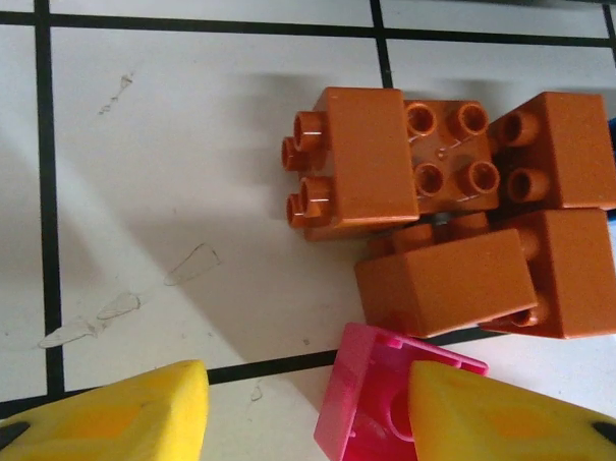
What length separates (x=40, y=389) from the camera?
0.094 metres

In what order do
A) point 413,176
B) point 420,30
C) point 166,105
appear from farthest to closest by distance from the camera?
point 420,30 → point 166,105 → point 413,176

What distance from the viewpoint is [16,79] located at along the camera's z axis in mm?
104

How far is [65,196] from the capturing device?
0.335ft

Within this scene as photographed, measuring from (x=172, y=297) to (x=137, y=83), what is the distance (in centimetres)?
6.0

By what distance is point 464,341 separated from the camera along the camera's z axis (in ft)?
0.405

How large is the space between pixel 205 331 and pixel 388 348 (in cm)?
4.7

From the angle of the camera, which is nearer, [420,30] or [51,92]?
[51,92]

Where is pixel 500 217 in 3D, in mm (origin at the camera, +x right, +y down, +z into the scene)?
(55, -4, 115)

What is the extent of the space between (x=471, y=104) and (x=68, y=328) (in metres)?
0.119

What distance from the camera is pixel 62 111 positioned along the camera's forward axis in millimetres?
105

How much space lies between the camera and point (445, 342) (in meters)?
0.122

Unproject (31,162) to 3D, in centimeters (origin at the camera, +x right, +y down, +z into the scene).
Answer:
(-7.1, -1.8, 10.1)

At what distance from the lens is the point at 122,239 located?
0.104m

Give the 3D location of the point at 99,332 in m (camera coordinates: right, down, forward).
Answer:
(-0.052, 0.026, 0.099)

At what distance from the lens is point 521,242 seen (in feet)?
0.328

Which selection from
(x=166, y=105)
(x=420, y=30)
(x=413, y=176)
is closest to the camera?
(x=413, y=176)

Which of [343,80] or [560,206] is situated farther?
[343,80]

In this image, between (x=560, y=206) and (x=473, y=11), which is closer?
(x=560, y=206)

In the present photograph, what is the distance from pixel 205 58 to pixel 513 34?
0.365 feet

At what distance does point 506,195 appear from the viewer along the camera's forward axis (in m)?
0.114

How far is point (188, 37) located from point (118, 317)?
0.081m

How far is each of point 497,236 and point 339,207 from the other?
3.9cm
